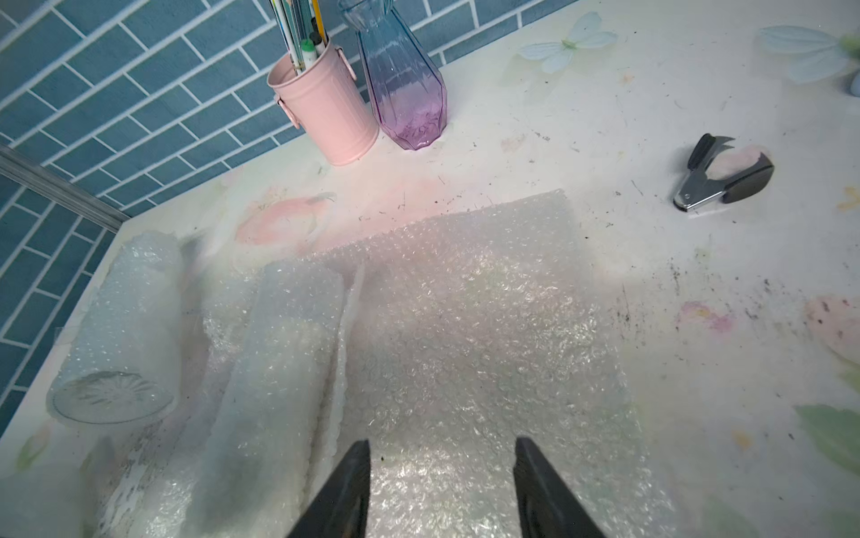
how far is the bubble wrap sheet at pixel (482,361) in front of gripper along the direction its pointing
I'd say 12.4 centimeters.
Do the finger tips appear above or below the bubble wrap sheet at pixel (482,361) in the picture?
In the picture, the finger tips are below the bubble wrap sheet at pixel (482,361).
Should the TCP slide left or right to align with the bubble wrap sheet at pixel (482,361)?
My answer: right.
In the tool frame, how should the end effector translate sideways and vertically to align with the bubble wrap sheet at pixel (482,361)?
Go 3.7 centimeters right and 7.3 centimeters down.
